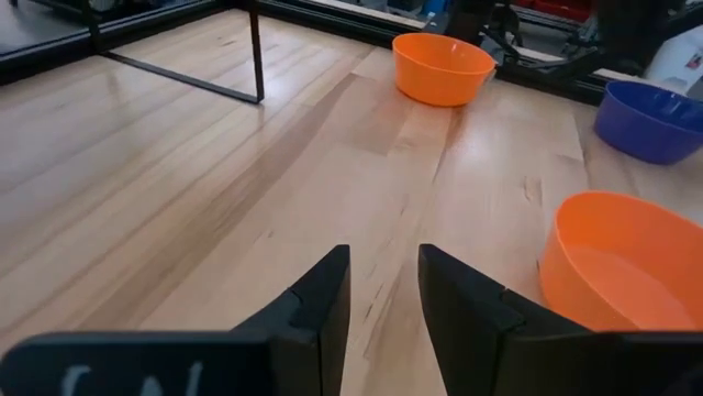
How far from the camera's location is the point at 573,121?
432 millimetres

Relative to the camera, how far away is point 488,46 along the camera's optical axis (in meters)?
0.519

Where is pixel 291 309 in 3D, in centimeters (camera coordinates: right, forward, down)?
(-1.2, 6.7, 2.0)

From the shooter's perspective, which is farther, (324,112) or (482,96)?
(482,96)

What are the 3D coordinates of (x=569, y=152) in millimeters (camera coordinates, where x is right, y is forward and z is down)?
(228, 374, -53)

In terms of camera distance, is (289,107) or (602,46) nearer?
(289,107)

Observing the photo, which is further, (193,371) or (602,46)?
(602,46)

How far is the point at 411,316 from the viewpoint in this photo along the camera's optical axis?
206 mm

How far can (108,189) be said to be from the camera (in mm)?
246

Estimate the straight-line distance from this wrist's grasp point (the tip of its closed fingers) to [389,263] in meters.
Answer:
0.125

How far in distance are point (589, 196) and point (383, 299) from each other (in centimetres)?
15.6

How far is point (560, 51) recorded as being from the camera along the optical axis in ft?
8.977

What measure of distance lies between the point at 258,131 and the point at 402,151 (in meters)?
0.133

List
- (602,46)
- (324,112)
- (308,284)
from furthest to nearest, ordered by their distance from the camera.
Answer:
(602,46), (324,112), (308,284)

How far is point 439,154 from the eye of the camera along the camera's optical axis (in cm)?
33.6

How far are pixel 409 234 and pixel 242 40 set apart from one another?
383 mm

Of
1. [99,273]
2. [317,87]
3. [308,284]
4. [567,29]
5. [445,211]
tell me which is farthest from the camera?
[567,29]

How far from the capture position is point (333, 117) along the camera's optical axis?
14.17 inches

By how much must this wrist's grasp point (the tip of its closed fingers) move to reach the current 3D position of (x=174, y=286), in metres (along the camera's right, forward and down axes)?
(-0.112, 0.090, 0.029)

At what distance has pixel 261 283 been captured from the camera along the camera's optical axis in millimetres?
209

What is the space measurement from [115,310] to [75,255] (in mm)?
50

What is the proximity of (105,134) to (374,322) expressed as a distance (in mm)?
265

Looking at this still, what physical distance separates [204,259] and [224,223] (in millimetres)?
30

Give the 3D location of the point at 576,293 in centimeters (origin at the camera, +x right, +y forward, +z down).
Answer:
(11.8, 18.8, 4.8)

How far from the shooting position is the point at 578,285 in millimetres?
186

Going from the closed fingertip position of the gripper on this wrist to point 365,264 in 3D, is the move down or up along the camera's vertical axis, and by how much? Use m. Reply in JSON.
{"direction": "down", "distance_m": 0.021}

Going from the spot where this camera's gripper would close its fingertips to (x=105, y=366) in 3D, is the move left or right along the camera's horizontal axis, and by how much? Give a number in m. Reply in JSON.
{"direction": "left", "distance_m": 0.035}
